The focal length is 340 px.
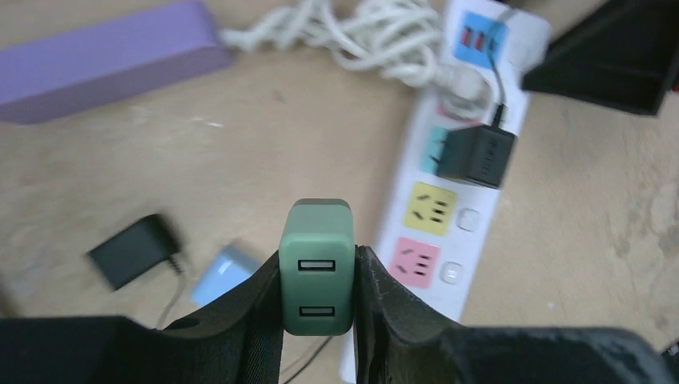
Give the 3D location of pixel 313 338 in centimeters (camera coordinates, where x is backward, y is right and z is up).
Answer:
(-28.5, -2.6, -12.0)

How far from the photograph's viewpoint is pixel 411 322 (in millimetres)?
81

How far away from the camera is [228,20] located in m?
0.26

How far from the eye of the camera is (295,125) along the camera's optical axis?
0.886 ft

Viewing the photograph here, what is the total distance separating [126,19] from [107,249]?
15.3cm

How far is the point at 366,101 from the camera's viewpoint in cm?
27.3

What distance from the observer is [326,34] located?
0.782 feet

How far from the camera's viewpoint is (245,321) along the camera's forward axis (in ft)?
0.25

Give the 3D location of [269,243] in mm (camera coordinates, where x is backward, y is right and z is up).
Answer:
(-277, -61, -39)

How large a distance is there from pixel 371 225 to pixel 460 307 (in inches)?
3.64

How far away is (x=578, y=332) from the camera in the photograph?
3.5 centimetres

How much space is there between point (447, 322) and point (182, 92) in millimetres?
258

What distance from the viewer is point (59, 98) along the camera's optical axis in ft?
0.73

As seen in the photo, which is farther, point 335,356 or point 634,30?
point 335,356

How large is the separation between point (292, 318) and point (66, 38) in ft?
0.73

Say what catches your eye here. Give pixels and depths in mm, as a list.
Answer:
- light blue adapter (224, 271): 248 mm
- small black adapter (132, 251): 242 mm
- purple box (104, 59): 209 mm
- green two-port USB charger (316, 232): 115 mm

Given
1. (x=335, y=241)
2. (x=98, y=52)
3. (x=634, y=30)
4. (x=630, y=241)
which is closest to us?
(x=335, y=241)

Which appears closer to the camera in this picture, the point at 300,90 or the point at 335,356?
the point at 300,90
